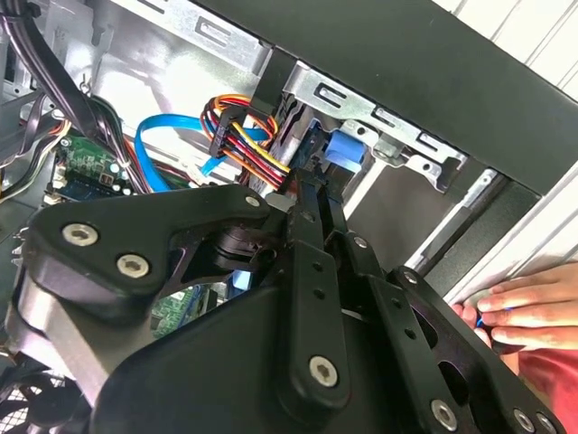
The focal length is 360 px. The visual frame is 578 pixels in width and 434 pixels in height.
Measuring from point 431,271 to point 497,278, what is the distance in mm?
304

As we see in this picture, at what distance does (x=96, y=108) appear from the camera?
0.721 ft

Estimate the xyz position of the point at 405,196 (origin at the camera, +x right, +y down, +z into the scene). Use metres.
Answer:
(0.078, -0.012, 0.234)

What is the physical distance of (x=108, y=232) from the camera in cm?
7.2

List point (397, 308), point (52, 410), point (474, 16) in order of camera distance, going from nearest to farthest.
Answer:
point (397, 308)
point (474, 16)
point (52, 410)

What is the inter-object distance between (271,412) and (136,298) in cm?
3.1

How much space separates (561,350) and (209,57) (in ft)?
2.217

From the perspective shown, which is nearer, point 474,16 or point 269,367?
point 269,367

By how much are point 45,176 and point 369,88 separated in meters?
0.311

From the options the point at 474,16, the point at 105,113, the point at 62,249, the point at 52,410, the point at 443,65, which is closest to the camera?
the point at 62,249

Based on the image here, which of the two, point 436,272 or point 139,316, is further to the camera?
point 436,272

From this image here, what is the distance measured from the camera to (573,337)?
13.94 inches

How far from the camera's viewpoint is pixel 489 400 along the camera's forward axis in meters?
0.081

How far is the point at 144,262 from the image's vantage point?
7.0cm

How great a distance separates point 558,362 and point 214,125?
26.80 inches

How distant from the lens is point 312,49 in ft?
0.404

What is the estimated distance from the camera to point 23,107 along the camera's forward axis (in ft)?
0.718

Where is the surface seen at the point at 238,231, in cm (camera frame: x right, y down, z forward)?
(-1.4, 0.5, 10.6)

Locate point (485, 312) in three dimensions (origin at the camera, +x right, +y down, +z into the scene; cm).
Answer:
(22.5, 11.0, 40.4)

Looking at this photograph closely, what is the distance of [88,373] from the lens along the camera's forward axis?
0.205 ft

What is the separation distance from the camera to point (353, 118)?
14.2 centimetres

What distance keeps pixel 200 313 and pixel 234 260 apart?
25.2 centimetres

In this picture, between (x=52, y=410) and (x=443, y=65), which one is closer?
(x=443, y=65)
